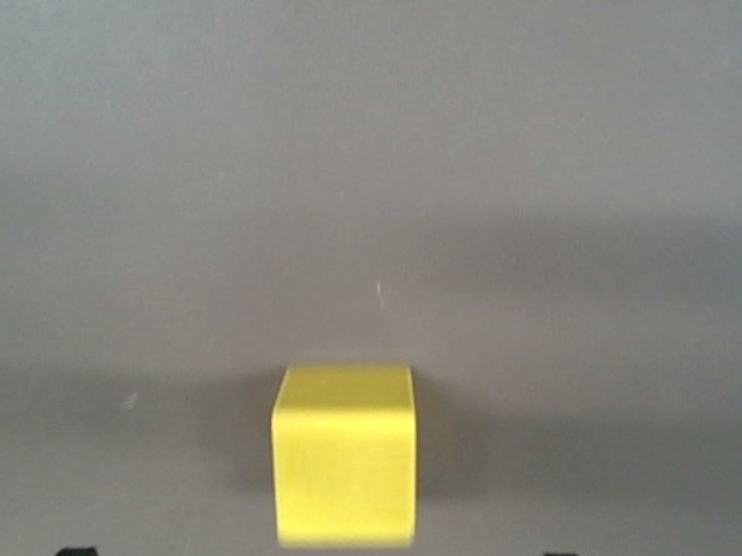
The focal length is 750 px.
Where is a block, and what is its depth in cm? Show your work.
Pixel: (343, 421)
Edge pixels: (343, 367), (343, 545)
Span in the image = 545 − 367 = 178 px
True span ≈ 6.7 cm
Distance from the camera = focal length × true span ÷ span in the image = 750 × 6.7 ÷ 178 = 28.2 cm
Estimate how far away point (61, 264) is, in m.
0.29
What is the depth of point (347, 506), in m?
0.26
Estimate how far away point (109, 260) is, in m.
0.29
